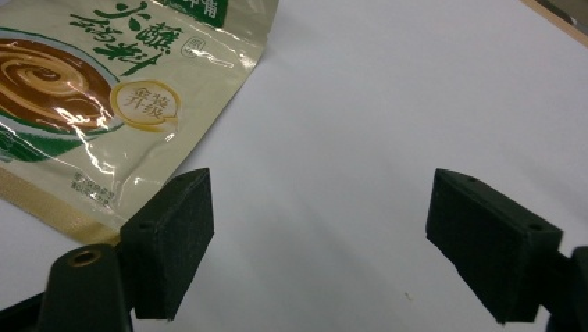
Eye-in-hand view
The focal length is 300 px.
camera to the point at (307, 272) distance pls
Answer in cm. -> 12.8
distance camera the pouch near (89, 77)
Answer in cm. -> 13.0
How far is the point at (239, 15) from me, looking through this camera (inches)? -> 6.9
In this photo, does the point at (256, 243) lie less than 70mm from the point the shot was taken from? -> No
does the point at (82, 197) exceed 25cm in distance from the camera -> No
